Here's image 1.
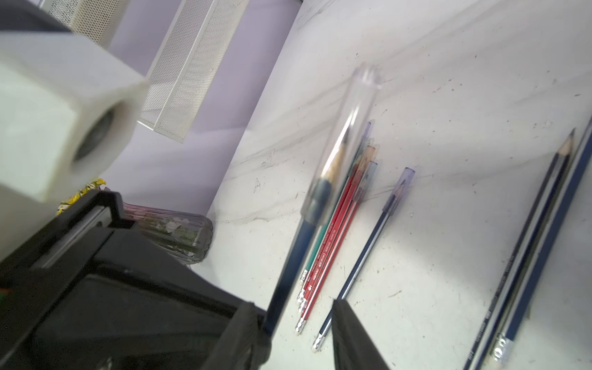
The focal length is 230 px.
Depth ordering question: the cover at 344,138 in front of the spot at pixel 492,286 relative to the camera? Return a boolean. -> True
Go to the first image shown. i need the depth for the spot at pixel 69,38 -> ~5.6 cm.
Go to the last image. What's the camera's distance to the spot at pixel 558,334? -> ~14.1 cm.
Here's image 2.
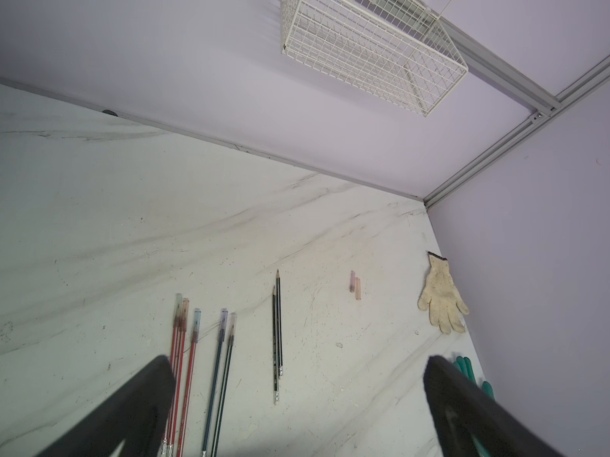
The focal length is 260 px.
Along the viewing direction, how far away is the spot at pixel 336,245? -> ~64.2 cm.
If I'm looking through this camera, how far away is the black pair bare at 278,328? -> ~48.1 cm.
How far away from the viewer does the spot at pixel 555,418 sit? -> ~56.3 cm.
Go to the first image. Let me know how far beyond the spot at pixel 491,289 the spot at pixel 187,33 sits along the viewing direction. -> ~30.7 cm.
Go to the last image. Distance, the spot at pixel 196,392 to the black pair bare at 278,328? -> ~15.8 cm.
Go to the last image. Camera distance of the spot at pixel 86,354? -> ~35.3 cm.
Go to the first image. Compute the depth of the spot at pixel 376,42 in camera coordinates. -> ~34.1 cm.
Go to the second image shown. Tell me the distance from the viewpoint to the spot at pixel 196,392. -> ~38.7 cm.
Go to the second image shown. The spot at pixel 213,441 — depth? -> ~36.9 cm.
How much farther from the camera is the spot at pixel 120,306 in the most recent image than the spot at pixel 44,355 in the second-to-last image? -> 32.6 cm.
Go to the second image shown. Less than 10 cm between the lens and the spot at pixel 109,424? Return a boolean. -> True
